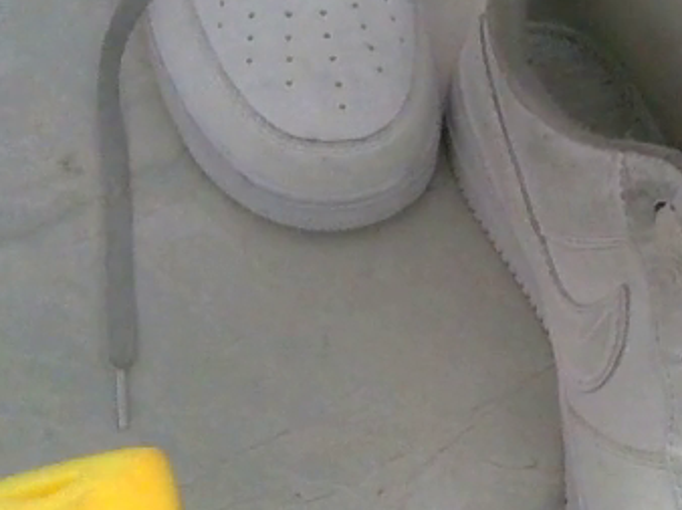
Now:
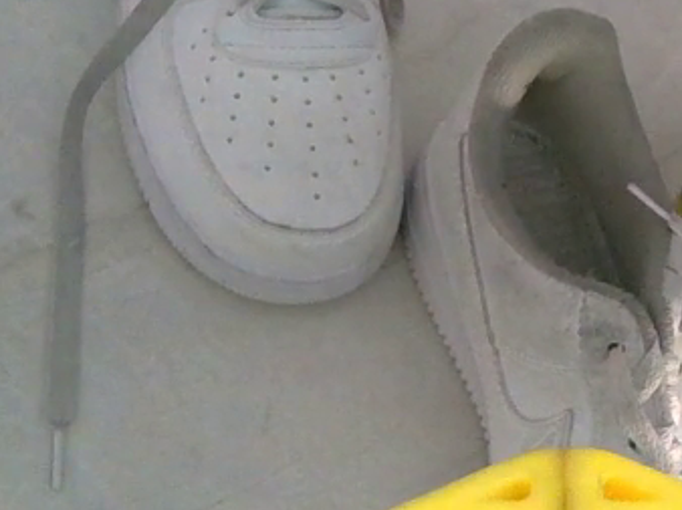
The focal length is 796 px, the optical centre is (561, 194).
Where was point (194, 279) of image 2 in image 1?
[241, 216]
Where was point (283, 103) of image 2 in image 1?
[298, 17]
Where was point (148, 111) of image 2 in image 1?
[172, 48]
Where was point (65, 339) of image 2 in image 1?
[120, 284]
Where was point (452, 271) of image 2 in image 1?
[494, 170]
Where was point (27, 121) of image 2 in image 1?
[67, 83]
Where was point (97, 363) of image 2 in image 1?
[153, 305]
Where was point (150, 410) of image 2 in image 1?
[208, 346]
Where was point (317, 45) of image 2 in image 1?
out of view
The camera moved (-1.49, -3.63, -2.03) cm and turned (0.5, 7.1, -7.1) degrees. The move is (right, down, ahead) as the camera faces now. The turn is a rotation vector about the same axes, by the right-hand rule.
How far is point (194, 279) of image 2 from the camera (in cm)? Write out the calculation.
In image 1: (241, 216)
Lens distortion: small
Corrected for the turn = (241, 216) rotated by (-0.5, -7.1, 7.1) degrees = (119, 176)
Shift in y = 176 - 279 = -103 px
Pixels from centre = 176 - 194 = -18 px
Depth = (focal length * move down - pixels from centre * move ahead) / shift = (796 * (-3.63) - (-18) * (-2.03)) / (-103) = (-2889.48 - 36.54) / (-103) = -2926.02 / (-103) = 28.4 cm
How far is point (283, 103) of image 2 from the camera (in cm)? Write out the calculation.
In image 1: (298, 17)
Lens distortion: small
Corrected for the turn = (298, 17) rotated by (-0.5, -7.1, 7.1) degrees = (210, -23)
Shift in y = -23 - 103 = -126 px
Pixels from centre = -23 - 194 = -217 px
Depth = (focal length * move down - pixels from centre * move ahead) / shift = (796 * (-3.63) - (-217) * (-2.03)) / (-126) = (-2889.48 - 440.51) / (-126) = -3329.99 / (-126) = 26.4 cm
